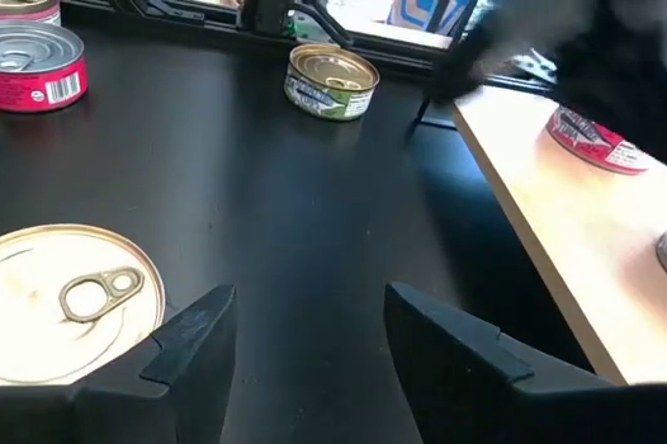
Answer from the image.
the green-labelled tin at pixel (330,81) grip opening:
0.08 m
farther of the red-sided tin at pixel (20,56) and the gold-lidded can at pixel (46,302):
the red-sided tin
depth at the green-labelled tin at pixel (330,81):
0.37 m
